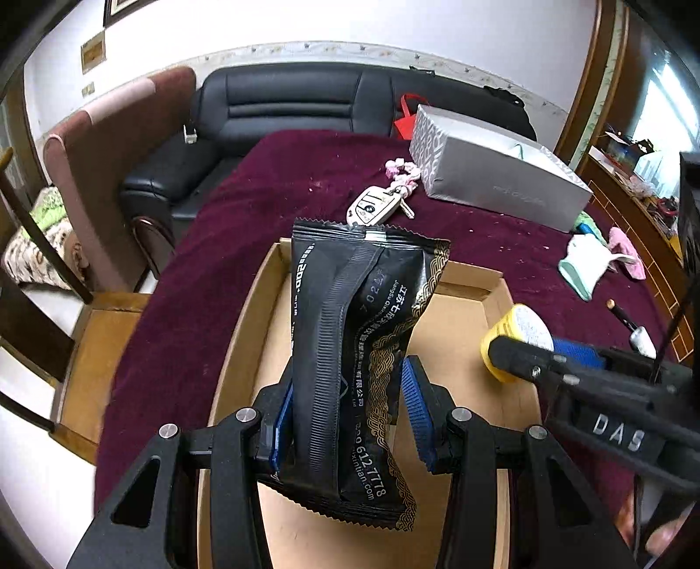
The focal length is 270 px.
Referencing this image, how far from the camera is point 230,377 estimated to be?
0.458 ft

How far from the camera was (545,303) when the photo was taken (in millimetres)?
251

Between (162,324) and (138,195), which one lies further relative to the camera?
(138,195)

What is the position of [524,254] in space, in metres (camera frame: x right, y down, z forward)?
(0.228, -0.055, 0.298)

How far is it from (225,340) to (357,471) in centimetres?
14.5

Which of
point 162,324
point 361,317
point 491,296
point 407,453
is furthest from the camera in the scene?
point 491,296

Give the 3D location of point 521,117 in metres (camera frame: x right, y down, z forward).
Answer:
(0.924, -0.973, 0.993)

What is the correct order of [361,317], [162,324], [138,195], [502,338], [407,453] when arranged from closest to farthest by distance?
[361,317], [502,338], [407,453], [162,324], [138,195]

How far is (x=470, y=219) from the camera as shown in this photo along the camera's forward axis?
0.320 m

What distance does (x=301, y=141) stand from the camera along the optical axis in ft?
1.343

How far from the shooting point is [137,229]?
869mm

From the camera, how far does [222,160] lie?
106.1cm

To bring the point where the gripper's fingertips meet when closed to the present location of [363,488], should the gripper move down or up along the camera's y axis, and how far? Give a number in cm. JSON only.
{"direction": "down", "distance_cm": 3.0}

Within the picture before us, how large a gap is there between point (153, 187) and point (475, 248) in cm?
106.1

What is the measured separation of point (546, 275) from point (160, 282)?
43.8 centimetres

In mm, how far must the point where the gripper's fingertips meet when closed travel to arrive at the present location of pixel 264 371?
77

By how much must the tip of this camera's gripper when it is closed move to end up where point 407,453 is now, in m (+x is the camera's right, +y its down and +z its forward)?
(0.037, 0.068, 0.020)

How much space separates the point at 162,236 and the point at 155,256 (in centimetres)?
16.8

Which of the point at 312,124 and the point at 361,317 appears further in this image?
the point at 312,124

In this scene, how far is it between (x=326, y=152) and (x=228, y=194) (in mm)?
182

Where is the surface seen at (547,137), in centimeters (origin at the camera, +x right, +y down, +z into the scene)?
(128.1, -103.2, 116.2)

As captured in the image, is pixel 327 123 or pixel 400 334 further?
pixel 327 123

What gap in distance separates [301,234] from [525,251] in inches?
12.90

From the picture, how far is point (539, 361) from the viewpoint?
0.321 ft

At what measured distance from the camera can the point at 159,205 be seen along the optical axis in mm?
793

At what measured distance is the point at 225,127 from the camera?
990mm

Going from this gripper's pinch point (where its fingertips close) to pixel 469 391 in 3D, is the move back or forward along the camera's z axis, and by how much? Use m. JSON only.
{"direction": "forward", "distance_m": 0.051}
